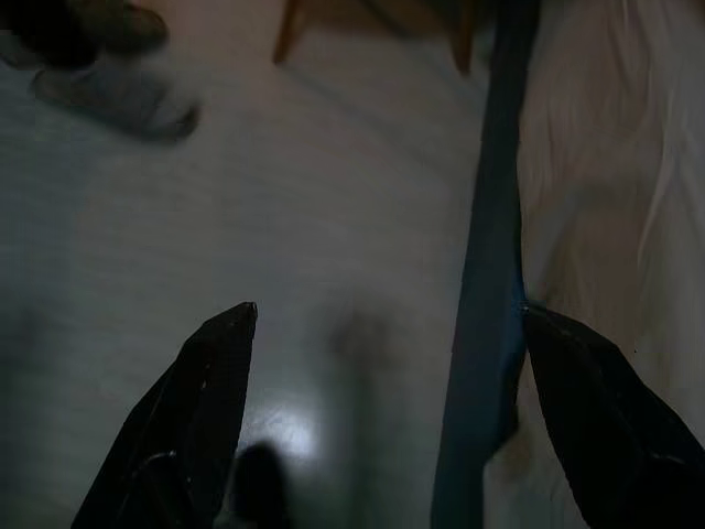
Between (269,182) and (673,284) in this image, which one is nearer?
(673,284)

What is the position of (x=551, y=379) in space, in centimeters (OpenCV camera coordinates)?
(4.2, 2.5, 9.6)

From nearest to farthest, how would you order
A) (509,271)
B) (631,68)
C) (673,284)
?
(673,284)
(631,68)
(509,271)

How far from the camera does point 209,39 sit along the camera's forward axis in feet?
2.76

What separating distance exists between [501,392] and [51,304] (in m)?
0.75

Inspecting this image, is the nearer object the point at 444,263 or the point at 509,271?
the point at 509,271

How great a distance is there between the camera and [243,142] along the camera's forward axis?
80.4cm

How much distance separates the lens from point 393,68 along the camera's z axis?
2.825 ft

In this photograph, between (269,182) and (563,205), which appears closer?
(563,205)

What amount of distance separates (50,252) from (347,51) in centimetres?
65.9

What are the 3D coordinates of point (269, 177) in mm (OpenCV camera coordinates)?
(-148, -147, 795)

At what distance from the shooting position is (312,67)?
84.5 centimetres

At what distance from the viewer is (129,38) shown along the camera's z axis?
2.762ft

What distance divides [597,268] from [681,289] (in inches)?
2.80

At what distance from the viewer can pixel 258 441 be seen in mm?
650

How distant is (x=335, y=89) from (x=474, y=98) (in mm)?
265

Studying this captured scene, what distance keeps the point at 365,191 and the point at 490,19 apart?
0.40 metres

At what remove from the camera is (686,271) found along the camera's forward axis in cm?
25.6

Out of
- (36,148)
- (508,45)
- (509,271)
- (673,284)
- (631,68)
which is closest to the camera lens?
(673,284)

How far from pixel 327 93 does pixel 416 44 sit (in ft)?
0.70

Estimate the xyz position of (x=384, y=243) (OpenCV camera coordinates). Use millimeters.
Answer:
(56, -31, 784)

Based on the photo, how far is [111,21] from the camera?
0.84 m

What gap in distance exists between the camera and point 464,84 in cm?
86.9
